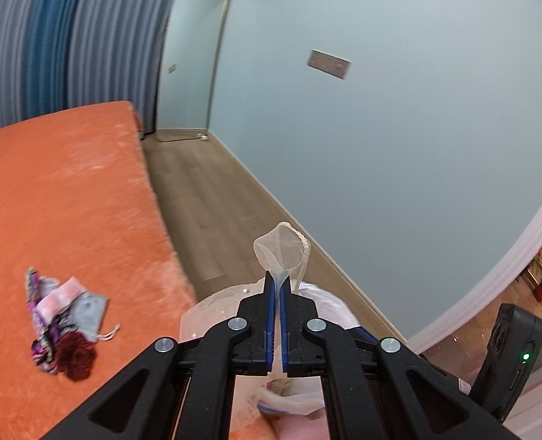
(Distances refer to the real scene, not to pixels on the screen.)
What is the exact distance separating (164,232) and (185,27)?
6.116ft

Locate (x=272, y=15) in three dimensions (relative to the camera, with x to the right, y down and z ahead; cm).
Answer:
(0.0, -131.1, 110.3)

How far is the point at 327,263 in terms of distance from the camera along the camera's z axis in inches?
47.76

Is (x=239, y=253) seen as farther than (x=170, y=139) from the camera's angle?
No

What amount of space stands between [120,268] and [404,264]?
994mm

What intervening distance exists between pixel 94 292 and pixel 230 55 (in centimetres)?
188.8

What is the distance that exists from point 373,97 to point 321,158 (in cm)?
40.4

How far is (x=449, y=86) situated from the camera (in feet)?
1.82

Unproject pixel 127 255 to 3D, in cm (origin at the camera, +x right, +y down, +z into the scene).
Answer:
(-30.6, 7.7, 43.6)

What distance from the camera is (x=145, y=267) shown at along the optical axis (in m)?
0.43

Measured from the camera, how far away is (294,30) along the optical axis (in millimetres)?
1020

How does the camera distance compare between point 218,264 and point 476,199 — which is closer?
point 476,199

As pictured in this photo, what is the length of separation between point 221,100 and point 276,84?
2.461 ft

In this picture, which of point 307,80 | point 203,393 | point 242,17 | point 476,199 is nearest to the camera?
point 203,393

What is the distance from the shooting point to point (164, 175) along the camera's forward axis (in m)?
1.50

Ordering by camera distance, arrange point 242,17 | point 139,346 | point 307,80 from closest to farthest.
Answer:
1. point 139,346
2. point 307,80
3. point 242,17

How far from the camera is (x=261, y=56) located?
128.6 cm

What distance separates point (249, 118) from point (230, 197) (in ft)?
1.85

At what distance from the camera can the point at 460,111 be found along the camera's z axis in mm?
555

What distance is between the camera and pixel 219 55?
1.68 metres

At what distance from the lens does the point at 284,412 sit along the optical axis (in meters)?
0.27

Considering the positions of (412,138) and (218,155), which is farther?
(218,155)

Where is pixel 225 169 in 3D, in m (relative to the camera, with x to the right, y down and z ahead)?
(-0.342, -0.380, 1.738)
